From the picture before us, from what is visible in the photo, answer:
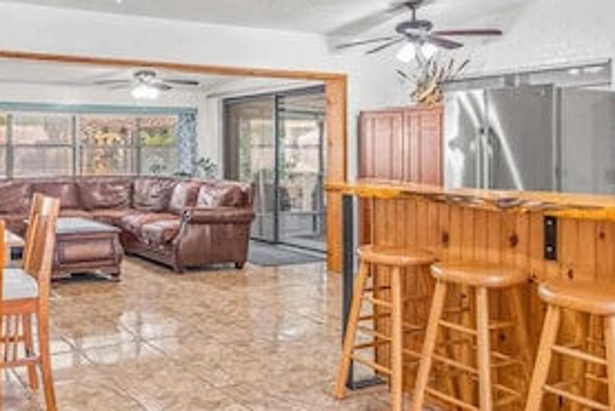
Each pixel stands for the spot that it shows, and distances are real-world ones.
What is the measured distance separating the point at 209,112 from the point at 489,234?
7082 mm

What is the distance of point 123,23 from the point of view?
5052 millimetres

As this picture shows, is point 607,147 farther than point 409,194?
Yes

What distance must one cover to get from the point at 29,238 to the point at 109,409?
96cm

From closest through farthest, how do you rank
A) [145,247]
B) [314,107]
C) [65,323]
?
[65,323]
[145,247]
[314,107]

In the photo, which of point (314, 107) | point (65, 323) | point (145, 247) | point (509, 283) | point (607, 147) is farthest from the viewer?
point (314, 107)

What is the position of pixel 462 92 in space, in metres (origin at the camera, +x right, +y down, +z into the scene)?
(1.21, -0.95, 5.81)

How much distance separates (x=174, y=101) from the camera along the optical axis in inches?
373

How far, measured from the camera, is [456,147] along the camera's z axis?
5470mm

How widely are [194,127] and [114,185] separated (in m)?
1.98

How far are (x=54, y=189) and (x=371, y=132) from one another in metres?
3.88

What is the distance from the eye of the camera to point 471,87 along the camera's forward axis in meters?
6.24

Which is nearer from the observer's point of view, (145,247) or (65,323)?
(65,323)

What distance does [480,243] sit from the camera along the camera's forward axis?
316cm

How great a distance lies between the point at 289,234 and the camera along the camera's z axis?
878cm

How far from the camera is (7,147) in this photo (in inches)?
326

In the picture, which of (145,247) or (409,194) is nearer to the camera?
(409,194)

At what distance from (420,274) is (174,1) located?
2.68 m

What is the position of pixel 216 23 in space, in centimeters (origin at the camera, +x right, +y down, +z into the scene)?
(-79, -157, 553)

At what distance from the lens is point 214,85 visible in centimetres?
893

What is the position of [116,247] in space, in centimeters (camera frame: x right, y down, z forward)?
(-179, 40, 597)

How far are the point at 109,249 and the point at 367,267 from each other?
134 inches

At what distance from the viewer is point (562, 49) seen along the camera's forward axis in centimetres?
550
